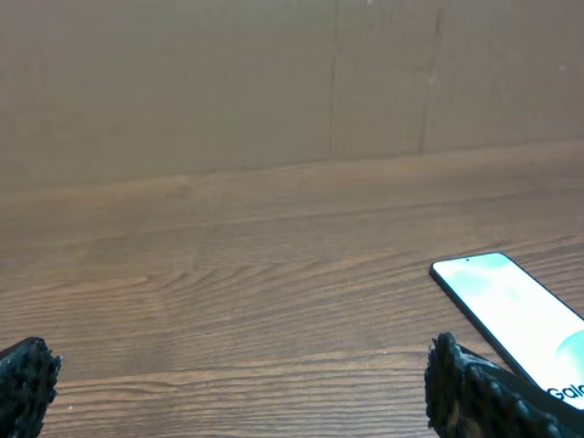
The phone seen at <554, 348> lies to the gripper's right.
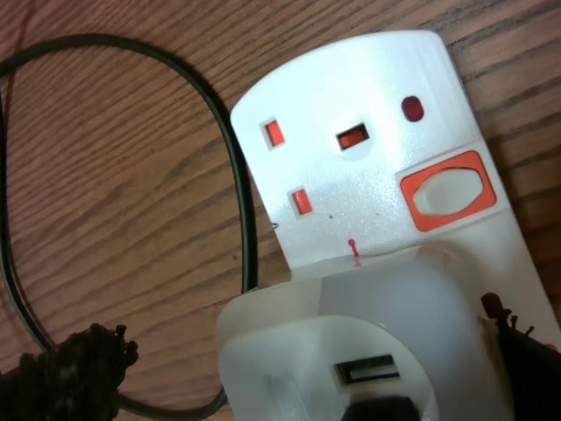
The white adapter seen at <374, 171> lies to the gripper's right.
